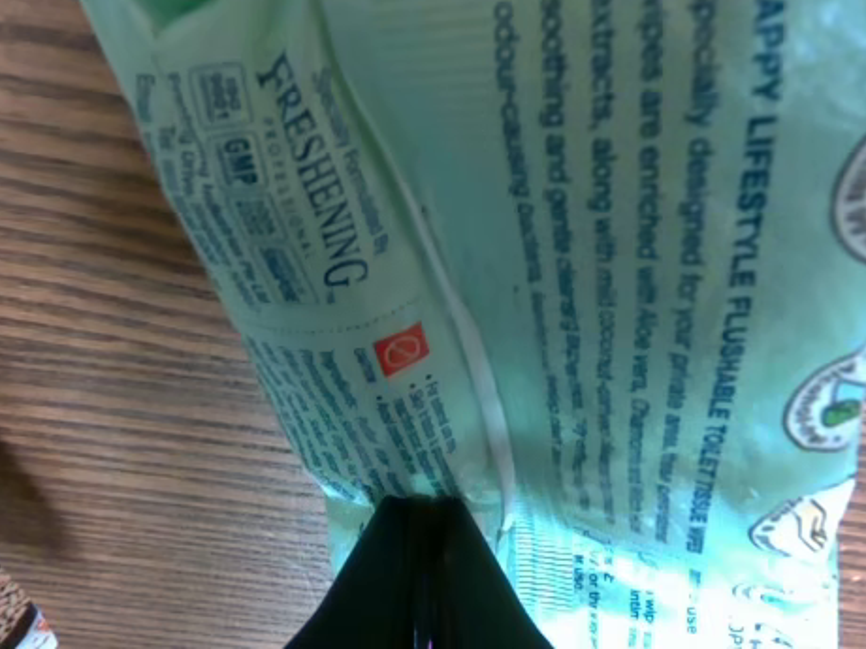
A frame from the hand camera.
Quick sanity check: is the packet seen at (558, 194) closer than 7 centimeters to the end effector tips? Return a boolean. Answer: true
